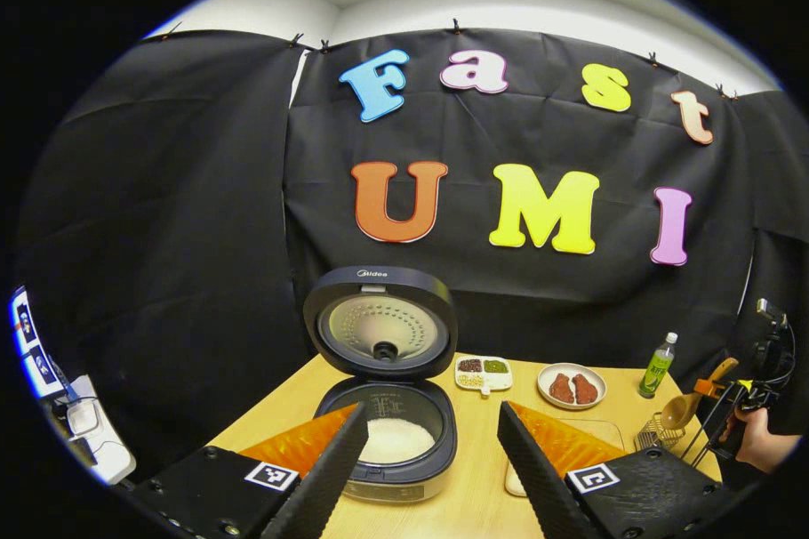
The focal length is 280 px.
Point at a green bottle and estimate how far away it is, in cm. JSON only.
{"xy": [657, 366], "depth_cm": 52.6}
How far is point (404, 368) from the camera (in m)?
0.45
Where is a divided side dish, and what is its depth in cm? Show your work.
Position in the image: (483, 373)
Edge pixels: (454, 372), (512, 377)
Size in pixels = sqrt((512 - 454)^2 + (377 - 372)^2) = 58 px
Physical size: about 14.8 cm
Depth = focal length * physical size / size in pixels = 280 * 14.8 / 58 = 71.4 cm
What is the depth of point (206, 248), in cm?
62.2
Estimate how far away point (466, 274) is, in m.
0.88
